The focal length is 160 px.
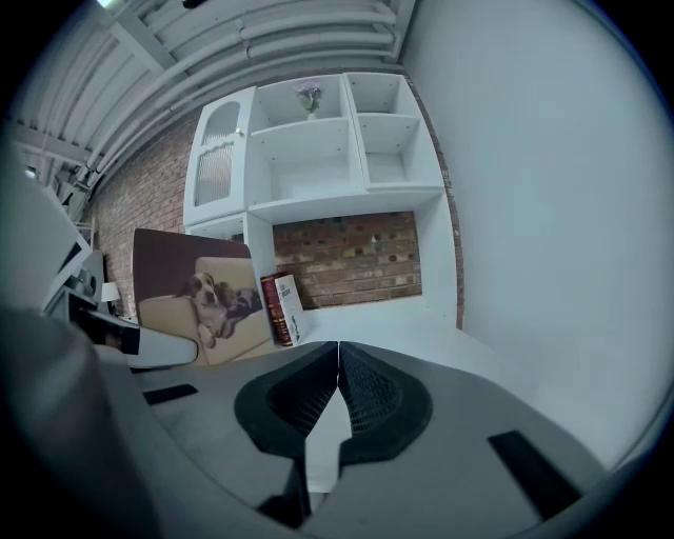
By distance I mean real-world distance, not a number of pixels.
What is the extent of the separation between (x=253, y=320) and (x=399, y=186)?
0.54m

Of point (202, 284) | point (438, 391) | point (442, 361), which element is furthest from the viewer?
point (442, 361)

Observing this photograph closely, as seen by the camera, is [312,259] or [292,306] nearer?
[292,306]

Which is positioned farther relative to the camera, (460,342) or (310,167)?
(310,167)

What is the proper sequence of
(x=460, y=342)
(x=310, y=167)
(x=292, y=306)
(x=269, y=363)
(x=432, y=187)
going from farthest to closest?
(x=310, y=167) → (x=292, y=306) → (x=432, y=187) → (x=460, y=342) → (x=269, y=363)

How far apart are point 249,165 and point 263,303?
0.52 metres

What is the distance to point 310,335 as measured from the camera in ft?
2.08

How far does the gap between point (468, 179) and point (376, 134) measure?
0.55 metres

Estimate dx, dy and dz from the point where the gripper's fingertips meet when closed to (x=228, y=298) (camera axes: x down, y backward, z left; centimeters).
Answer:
(-0.9, -8.0, 14.1)

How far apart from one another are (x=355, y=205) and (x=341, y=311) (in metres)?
0.48

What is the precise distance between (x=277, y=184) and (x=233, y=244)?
0.65m

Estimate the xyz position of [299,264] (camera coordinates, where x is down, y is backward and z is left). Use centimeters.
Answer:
(-0.5, -81.1, 20.2)

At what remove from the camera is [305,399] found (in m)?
0.07

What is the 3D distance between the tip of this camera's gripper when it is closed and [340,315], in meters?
0.66

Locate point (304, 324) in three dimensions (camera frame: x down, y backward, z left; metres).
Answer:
(0.270, -0.695, 0.154)

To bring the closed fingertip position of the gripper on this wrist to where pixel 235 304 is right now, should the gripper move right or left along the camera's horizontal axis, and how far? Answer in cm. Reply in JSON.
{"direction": "left", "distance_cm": 13.5}

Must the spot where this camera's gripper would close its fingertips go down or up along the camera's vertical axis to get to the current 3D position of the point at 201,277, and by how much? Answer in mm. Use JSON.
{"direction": "up", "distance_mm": 39}

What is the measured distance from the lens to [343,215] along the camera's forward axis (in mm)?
724

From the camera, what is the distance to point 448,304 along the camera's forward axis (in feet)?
1.78

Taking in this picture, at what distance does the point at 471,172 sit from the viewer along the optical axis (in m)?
0.62

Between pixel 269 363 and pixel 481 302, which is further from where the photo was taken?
pixel 481 302

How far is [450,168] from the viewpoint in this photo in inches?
30.01

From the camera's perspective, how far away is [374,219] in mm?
801

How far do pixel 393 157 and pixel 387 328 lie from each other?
829mm

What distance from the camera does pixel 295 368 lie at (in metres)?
0.07

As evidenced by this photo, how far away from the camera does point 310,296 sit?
81.6cm

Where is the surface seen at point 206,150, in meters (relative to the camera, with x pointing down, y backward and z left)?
(-0.489, -0.466, 0.555)
